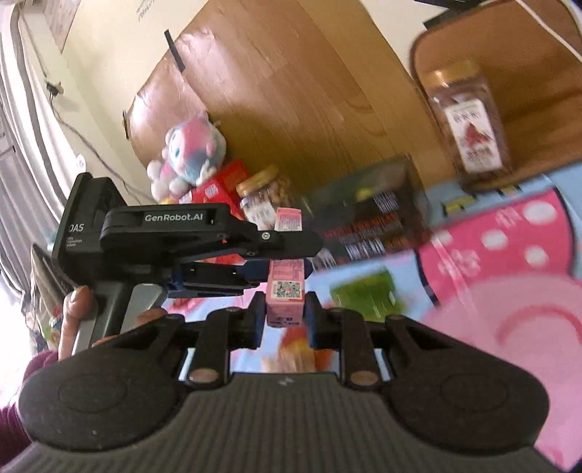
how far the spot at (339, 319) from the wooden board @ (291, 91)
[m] Around 0.476 m.
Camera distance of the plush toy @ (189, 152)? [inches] Around 20.2 in.
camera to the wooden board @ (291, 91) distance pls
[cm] Around 46.3 cm.
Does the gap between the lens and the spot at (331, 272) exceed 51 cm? No.
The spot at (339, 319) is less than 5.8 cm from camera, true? No.
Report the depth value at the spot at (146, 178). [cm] Around 81.8 cm.
